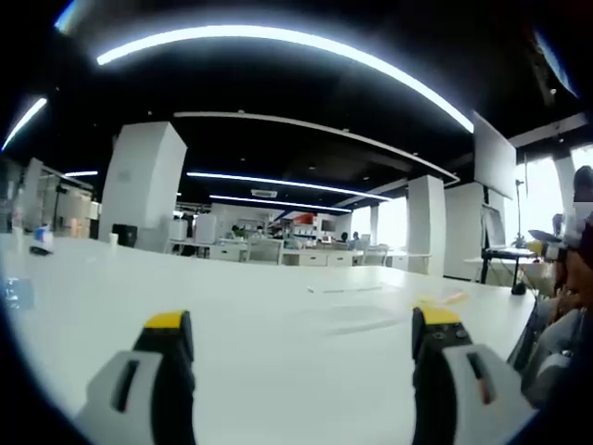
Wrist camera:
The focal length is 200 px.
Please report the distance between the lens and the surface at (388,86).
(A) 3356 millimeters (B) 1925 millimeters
B
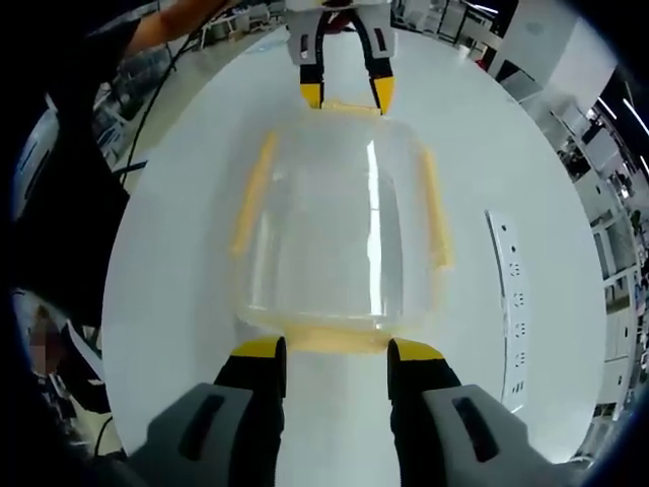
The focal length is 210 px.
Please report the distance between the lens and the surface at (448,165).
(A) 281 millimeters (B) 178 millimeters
A
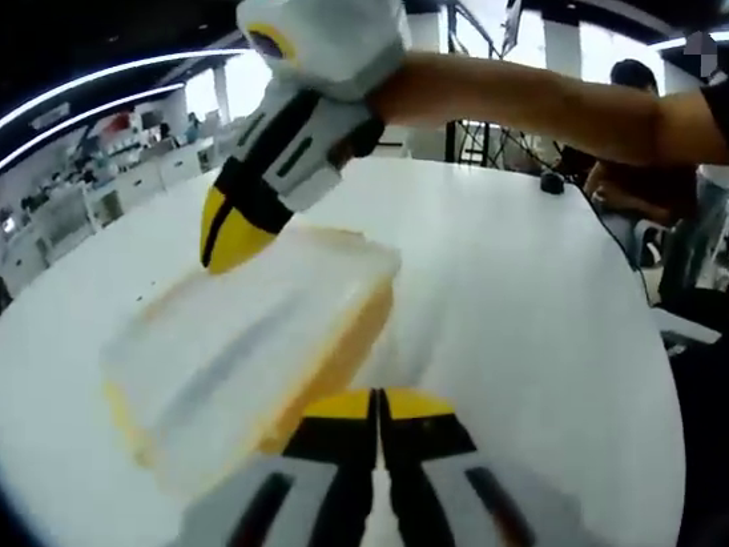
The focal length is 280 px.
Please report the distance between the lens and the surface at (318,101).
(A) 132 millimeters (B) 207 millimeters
A
